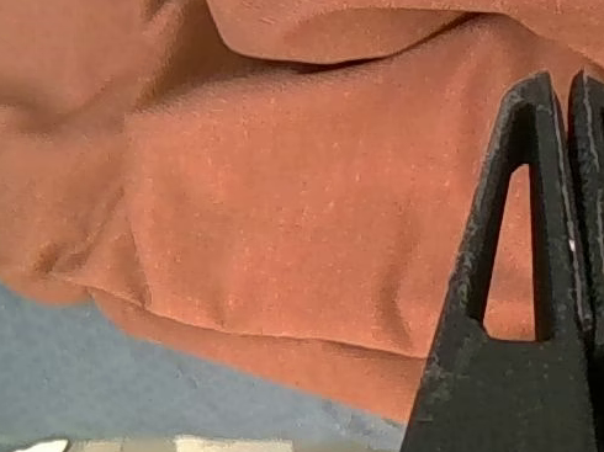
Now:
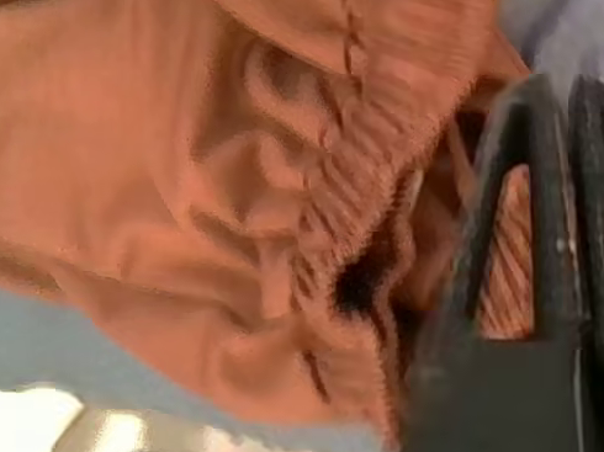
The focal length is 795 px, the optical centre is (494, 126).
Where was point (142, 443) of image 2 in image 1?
out of view
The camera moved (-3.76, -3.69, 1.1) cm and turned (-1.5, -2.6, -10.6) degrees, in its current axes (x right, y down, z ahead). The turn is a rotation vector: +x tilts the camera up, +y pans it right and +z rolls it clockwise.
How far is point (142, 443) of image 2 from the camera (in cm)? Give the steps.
Match in image 1: out of view, so can't triangulate
Estimated depth ≈ 69.9 cm
